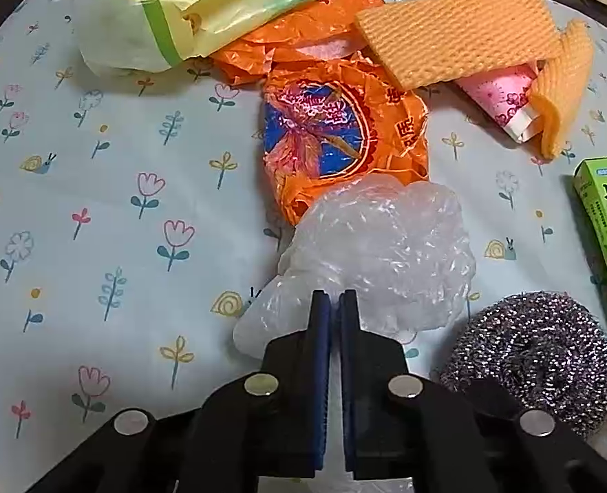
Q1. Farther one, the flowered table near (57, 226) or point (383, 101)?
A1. Point (383, 101) is deeper.

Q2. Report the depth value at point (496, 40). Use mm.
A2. I'd say 210 mm.

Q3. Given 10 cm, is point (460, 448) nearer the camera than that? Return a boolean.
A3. True

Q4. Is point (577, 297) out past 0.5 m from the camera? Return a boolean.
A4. False

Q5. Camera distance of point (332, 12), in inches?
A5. Around 9.4 in.

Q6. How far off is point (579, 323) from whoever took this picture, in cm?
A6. The camera is 14.7 cm from point (579, 323).

